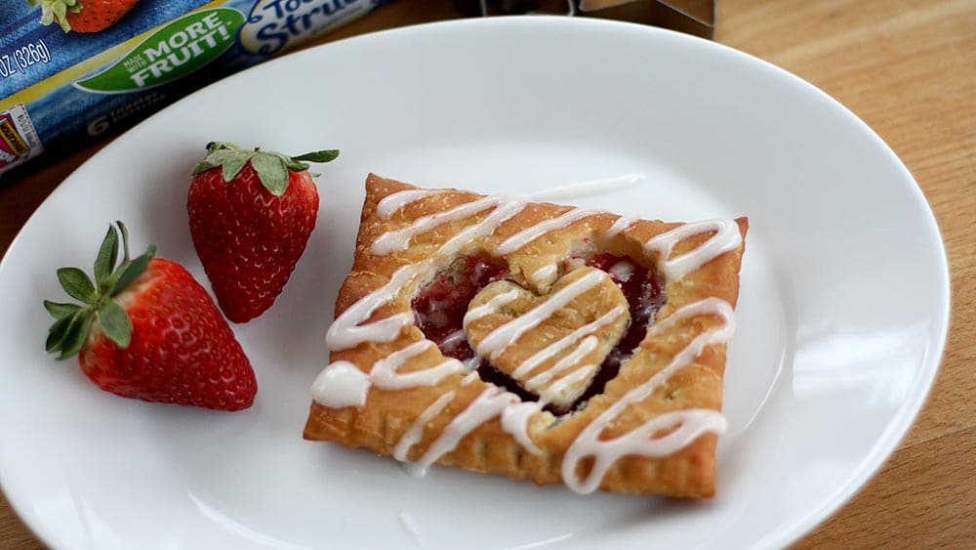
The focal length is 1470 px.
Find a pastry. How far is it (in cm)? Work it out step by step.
Position in the image: (531, 339)
Edges: (332, 323), (722, 359)
Apparent size = √((722 − 332)² + (359 − 323)²) = 392 px
True size ≈ 10.2 cm
Depth = focal length × true size ÷ apparent size = 1470 × 10.2 ÷ 392 = 38.2 cm
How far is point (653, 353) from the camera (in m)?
0.376
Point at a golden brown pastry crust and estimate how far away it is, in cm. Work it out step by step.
Position in the image: (543, 424)
Edges: (336, 315), (718, 377)
Apparent size = √((718 − 336)² + (377 − 315)²) = 387 px
True size ≈ 9.9 cm
Depth = focal length × true size ÷ apparent size = 1470 × 9.9 ÷ 387 = 37.6 cm
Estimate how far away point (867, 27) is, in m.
0.482
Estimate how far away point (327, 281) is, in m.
0.425
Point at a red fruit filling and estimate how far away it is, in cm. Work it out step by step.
Position in the image: (484, 271)
Edges: (414, 314), (654, 314)
Apparent size = 654 − 414 = 240 px
True size ≈ 6.5 cm
Depth = focal length × true size ÷ apparent size = 1470 × 6.5 ÷ 240 = 39.8 cm
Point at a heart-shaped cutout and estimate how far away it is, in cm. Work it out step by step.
Position in the image: (549, 331)
Edges: (467, 339), (628, 321)
Apparent size = √((628 − 467)² + (339 − 321)²) = 162 px
True size ≈ 4.2 cm
Depth = focal length × true size ÷ apparent size = 1470 × 4.2 ÷ 162 = 38.1 cm
